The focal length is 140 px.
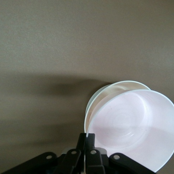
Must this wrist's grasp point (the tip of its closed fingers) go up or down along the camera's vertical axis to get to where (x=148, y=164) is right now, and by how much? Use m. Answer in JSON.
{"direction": "down", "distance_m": 0.034}

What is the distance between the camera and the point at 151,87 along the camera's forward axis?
9.97 inches

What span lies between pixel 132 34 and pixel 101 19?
0.056 m

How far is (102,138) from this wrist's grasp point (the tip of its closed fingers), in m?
0.044

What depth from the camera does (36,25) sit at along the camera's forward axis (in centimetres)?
19.5

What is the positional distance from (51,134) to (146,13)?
0.823 ft

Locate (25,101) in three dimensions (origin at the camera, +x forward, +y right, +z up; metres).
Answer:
(0.210, -0.089, -0.021)

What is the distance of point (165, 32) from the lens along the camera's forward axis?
23.9 centimetres

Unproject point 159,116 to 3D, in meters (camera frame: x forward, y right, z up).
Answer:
(0.181, 0.097, -0.040)

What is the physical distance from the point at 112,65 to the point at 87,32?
0.065 m

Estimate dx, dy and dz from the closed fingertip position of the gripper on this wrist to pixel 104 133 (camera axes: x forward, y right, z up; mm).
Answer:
(38, 26, -3)

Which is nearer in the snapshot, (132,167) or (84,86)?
(132,167)

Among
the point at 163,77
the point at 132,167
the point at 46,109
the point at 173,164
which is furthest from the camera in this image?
the point at 173,164

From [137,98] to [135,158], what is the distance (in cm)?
8.2

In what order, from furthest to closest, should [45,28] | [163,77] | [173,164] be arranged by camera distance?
[173,164]
[163,77]
[45,28]

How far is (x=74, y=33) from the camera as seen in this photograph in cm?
20.7

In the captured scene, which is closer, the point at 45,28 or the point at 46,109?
the point at 45,28

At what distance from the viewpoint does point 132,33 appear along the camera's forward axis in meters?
0.226

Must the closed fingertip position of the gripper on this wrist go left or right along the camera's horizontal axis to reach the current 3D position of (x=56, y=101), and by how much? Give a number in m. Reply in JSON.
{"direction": "left", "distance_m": 0.047}

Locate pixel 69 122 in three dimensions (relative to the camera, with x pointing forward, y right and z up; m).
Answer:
(0.230, -0.029, -0.058)

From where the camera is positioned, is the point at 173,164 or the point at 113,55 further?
the point at 173,164

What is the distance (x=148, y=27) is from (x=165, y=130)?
0.167 m

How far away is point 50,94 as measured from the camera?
215 millimetres

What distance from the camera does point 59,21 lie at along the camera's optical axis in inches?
7.84

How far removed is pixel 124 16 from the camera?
21.8cm

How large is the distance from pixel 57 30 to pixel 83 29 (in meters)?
0.038

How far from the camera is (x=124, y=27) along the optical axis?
0.221m
